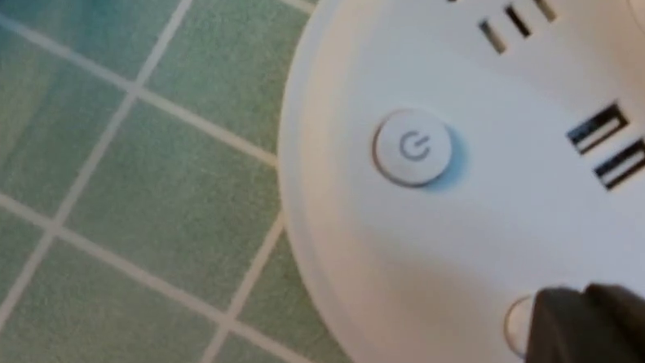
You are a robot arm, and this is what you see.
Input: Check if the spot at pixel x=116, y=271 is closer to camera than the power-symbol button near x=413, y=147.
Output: No.
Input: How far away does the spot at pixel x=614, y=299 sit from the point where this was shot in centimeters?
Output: 11.6 cm.
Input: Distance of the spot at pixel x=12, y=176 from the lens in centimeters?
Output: 17.5 cm.
